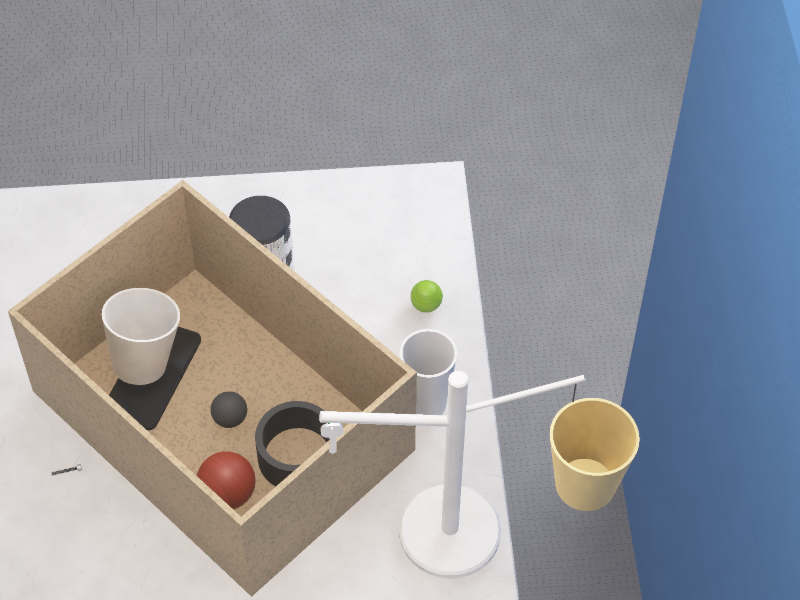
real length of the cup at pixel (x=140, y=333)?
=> 0.11 m.
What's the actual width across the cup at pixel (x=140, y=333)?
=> 0.08 m.
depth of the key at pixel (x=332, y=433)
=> 1.81 m.
